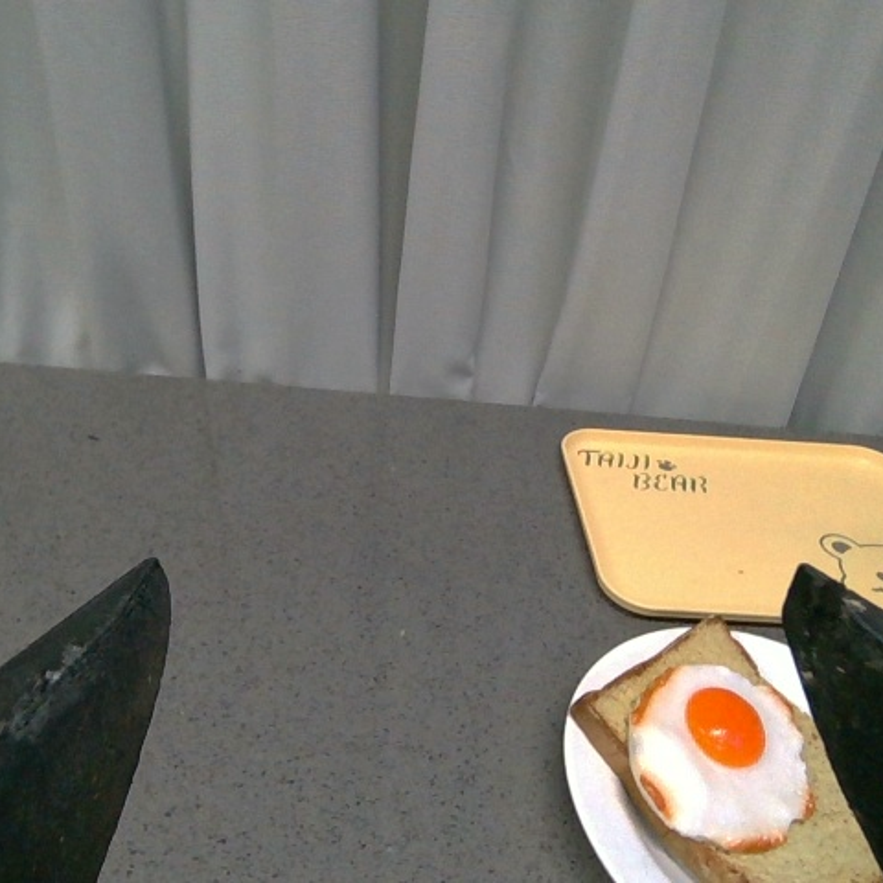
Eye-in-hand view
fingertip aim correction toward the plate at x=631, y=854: Right: 9.5 cm, then down: 26.3 cm
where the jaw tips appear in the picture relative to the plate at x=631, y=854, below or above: Above
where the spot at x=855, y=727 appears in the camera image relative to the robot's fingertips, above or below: Below
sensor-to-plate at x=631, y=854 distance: 33.8 cm
